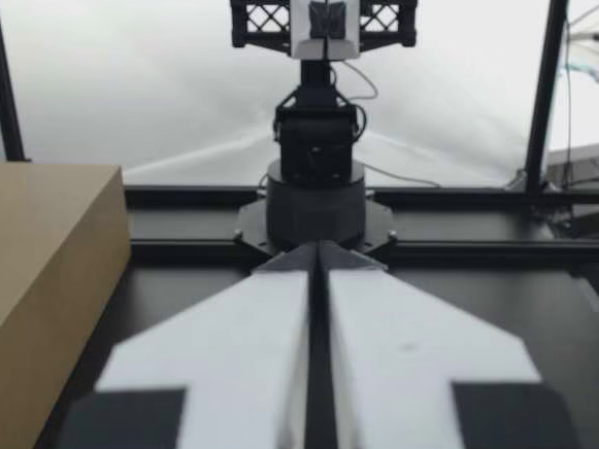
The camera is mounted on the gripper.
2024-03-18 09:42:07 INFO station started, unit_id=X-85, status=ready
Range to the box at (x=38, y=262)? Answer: Maybe 55.6 cm.
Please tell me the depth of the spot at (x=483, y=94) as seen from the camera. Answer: The depth is 97.6 cm.
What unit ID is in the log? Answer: The unit ID in the log is X-85.
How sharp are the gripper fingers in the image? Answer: Blurry and out of focus.
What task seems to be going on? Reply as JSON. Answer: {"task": "unclear; the gripper is empty and no object is being handled"}
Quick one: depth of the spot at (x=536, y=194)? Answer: The depth is 93.7 cm.
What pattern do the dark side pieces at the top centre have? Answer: They have an open criss-cross lattice pattern.
